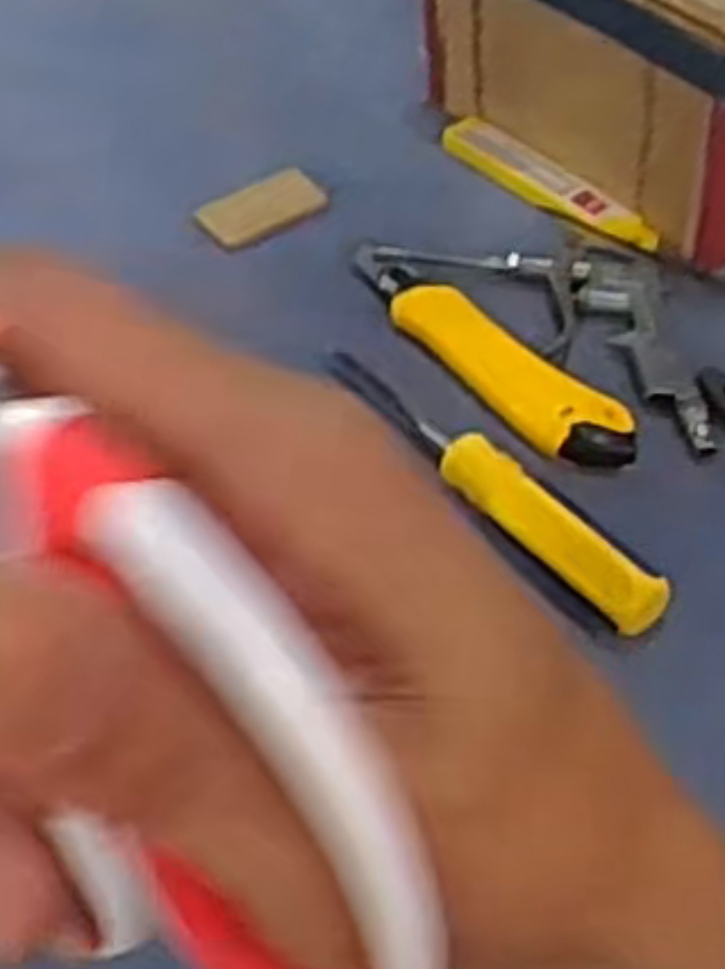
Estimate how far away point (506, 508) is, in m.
0.622
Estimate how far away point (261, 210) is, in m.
0.765
